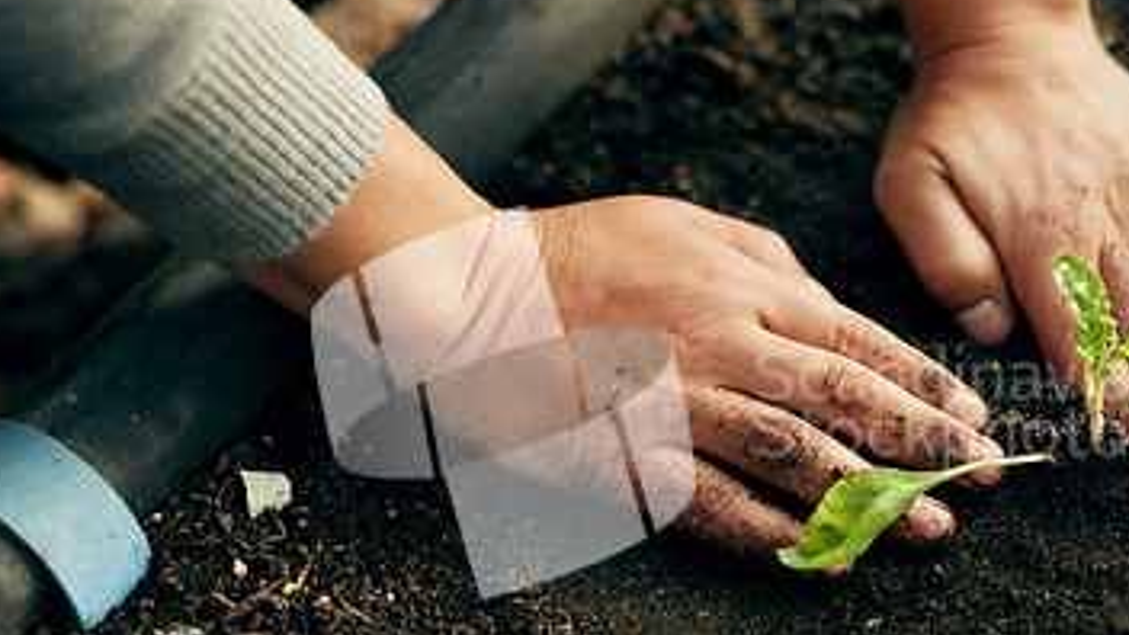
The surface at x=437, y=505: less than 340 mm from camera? No
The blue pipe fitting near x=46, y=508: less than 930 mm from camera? Yes
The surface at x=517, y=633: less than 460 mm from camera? No
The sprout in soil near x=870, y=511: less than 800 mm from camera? Yes
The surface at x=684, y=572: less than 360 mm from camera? No
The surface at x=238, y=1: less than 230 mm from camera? No
